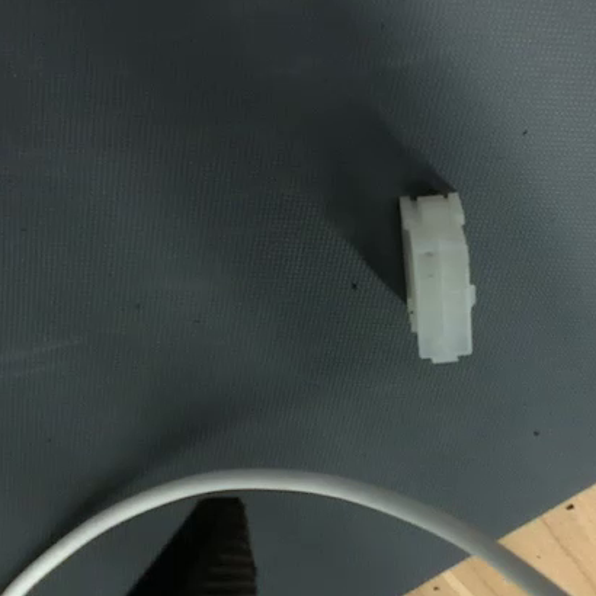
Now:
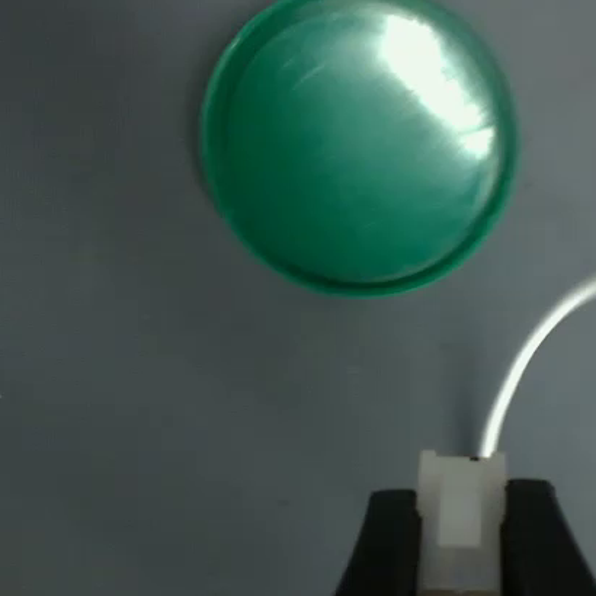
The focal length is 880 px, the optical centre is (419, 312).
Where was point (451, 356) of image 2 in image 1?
out of view
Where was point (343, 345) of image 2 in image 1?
out of view
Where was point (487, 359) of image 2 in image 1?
out of view
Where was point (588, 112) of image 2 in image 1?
out of view
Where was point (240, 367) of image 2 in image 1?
out of view
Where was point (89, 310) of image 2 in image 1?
out of view
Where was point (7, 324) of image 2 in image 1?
out of view
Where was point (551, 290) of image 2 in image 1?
out of view
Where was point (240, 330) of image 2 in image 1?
out of view
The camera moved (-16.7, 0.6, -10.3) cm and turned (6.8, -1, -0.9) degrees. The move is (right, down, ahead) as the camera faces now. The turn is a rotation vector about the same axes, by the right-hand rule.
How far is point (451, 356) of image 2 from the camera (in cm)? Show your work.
Match in image 1: out of view, so can't triangulate
Depth ≈ 26.3 cm
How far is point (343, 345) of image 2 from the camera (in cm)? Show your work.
Match in image 1: out of view, so can't triangulate
Depth ≈ 25.9 cm
